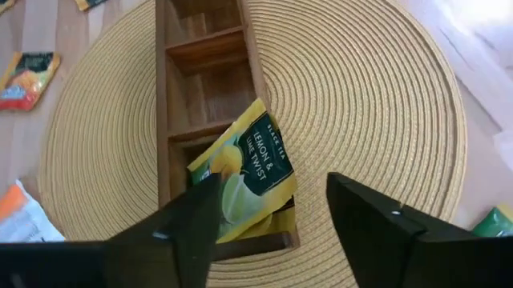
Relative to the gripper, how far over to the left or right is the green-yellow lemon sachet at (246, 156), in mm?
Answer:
16 mm left
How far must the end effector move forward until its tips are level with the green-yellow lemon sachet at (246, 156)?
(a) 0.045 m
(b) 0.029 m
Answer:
a
